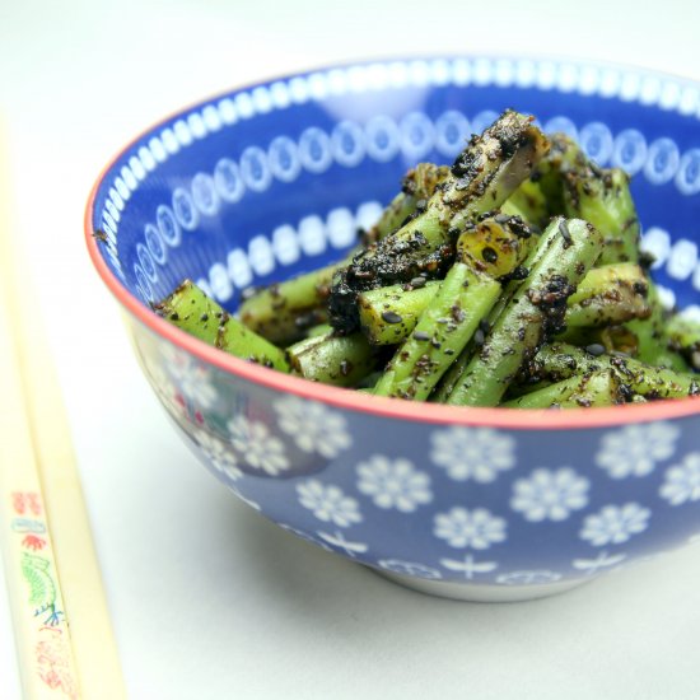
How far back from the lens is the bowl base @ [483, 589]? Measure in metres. 0.296 metres
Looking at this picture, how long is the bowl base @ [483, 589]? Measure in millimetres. 44 millimetres
